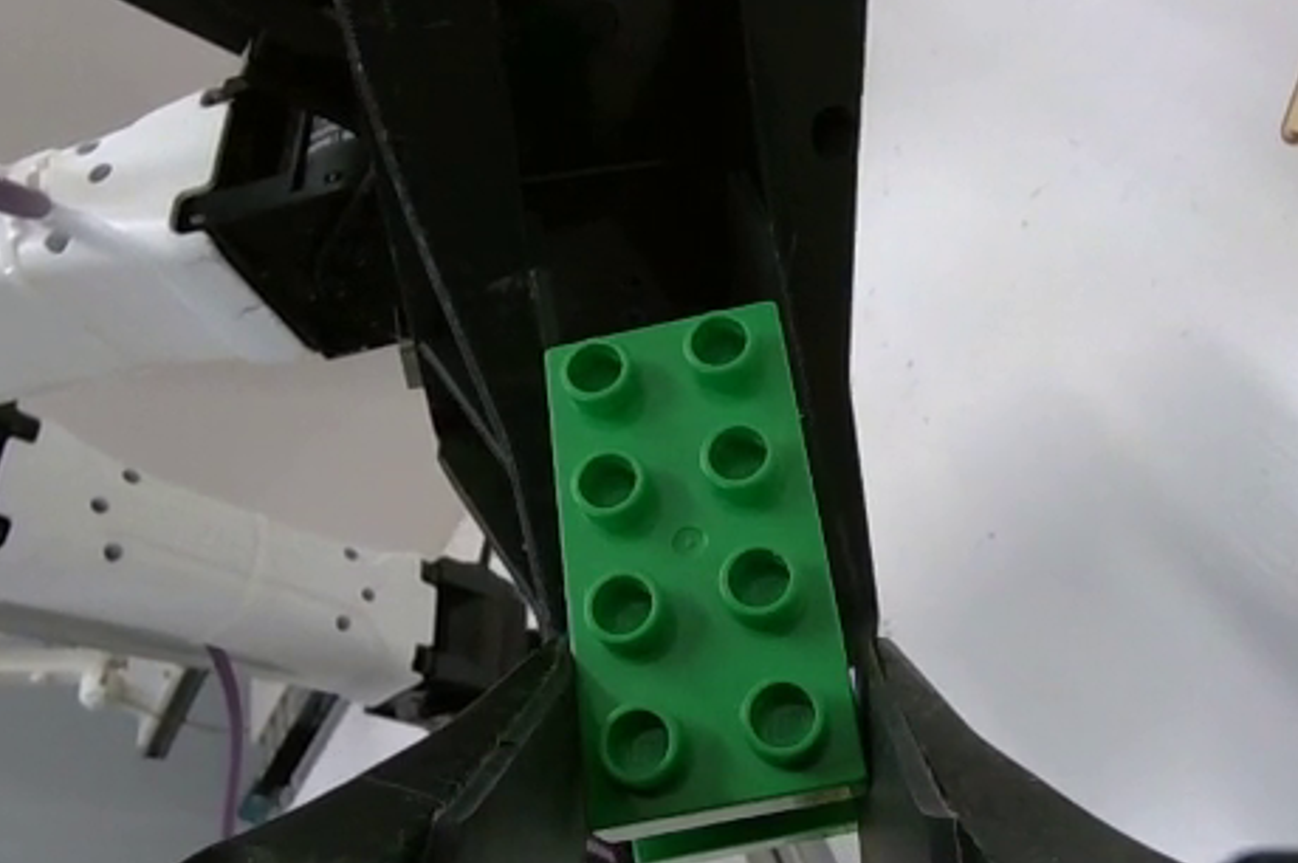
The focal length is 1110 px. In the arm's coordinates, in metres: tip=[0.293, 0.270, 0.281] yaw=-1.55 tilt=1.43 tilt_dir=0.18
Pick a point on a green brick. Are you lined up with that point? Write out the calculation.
Green brick: pixel (704, 610)
Where the gripper would land if it went straight down: (726, 658)
Offset right in the image ≈ 0.013 m
Offset up in the image ≈ 0.000 m
Image right, in the arm's axes = (cos(yaw), sin(yaw)) = (cos(-1.55), sin(-1.55)) = (0.021, -1.000)
Image up, in the arm's axes = (-sin(yaw), cos(yaw)) = (1.000, 0.021)
Move = offset right × image right + offset up × image up = 0.013 × (0.021, -1.000) + 0.000 × (1.000, 0.021) = (0.000, -0.013) m
New position = tip + move = (0.293, 0.270) + (0.000, -0.013) = (0.293, 0.257) m
Length of the move = √(0.000² + (-0.013)²) = 0.013 m
Lined up (within 0.02 m)? 0.013 < 0.02, so yes
